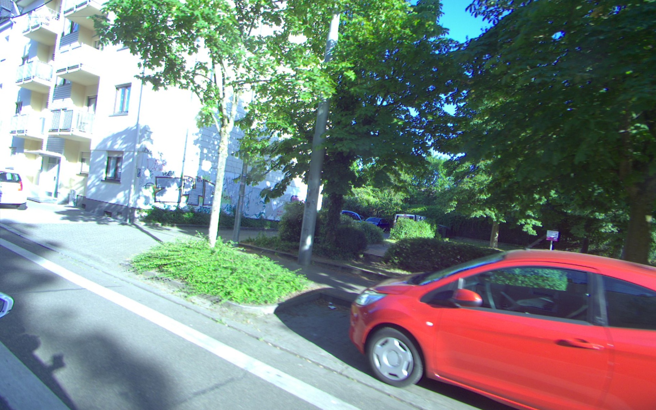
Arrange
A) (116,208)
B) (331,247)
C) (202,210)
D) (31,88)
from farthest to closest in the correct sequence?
(31,88) > (202,210) > (116,208) > (331,247)

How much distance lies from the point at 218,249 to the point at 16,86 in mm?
24584

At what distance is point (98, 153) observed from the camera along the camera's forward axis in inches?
587

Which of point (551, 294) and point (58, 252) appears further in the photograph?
point (58, 252)

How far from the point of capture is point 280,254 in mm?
9122

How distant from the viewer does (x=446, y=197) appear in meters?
23.9

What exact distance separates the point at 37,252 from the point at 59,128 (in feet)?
37.7

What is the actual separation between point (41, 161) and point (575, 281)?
25.9 metres

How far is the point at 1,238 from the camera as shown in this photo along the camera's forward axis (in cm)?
773

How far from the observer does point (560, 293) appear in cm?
372

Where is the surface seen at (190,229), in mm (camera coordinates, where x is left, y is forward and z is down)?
(5621, 13641, 609)

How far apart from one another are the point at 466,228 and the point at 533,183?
29867 millimetres

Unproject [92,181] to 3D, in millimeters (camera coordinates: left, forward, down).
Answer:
(10630, 15119, -1402)

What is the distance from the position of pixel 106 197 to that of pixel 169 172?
3.06 m

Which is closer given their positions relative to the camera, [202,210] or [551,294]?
[551,294]

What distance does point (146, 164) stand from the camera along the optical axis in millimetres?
13245

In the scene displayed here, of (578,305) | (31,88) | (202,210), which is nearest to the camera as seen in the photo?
(578,305)

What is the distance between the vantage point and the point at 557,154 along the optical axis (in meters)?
5.38

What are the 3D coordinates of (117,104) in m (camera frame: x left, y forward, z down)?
(9.28, 14.73, -4.64)

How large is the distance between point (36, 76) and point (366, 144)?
20019mm

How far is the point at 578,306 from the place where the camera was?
356 cm

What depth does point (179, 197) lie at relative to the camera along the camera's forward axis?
47.8 feet
